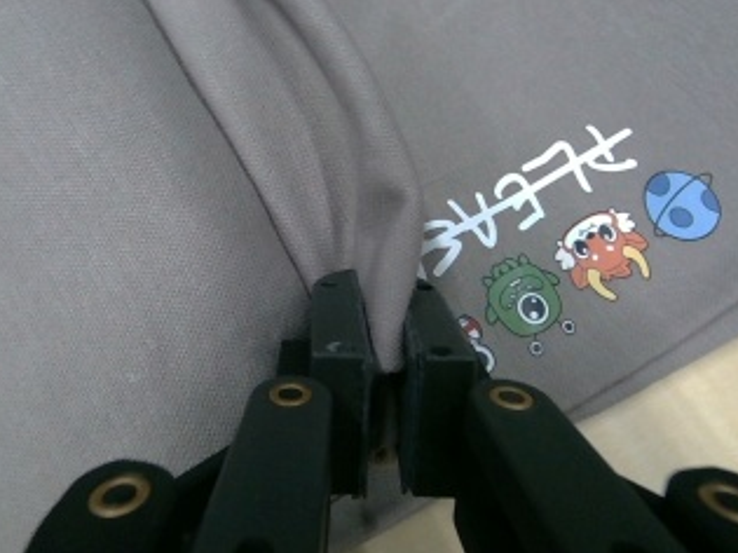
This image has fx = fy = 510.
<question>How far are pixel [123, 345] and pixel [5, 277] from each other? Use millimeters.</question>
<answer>29</answer>
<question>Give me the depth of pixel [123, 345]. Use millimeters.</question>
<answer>96</answer>
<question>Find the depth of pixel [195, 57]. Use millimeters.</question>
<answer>115</answer>
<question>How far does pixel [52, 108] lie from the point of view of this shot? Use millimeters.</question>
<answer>107</answer>
